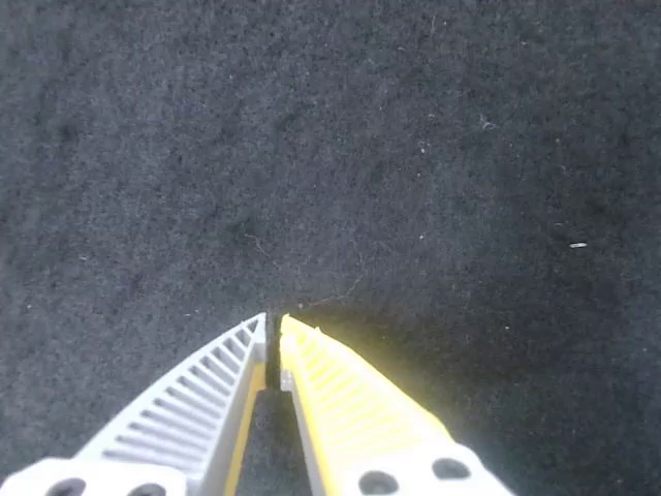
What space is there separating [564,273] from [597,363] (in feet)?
0.09

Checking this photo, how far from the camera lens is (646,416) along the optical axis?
13.3 centimetres

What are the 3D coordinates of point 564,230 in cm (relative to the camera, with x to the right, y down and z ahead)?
(7.1, -0.3, 13.7)

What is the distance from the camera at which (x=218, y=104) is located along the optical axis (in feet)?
0.46

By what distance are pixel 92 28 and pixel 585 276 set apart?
0.540 ft

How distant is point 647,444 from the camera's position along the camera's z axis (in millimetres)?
132

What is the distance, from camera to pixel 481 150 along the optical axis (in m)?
0.14

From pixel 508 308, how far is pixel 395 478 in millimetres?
78

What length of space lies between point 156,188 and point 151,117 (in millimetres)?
22

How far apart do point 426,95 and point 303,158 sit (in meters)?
0.04

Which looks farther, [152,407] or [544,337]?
[544,337]

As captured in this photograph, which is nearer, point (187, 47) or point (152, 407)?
point (152, 407)

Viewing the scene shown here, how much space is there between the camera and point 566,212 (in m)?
0.14

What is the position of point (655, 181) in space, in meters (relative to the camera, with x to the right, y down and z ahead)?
(0.098, -0.017, 0.136)

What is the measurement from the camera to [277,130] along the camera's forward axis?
14.1cm

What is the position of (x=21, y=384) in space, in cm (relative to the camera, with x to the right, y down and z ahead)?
(-8.7, 4.2, 13.7)

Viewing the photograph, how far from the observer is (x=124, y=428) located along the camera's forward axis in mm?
86

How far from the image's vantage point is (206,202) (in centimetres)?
14.0

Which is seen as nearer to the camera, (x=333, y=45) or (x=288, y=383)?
(x=288, y=383)

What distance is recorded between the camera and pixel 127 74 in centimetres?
14.3

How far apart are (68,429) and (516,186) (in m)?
0.15
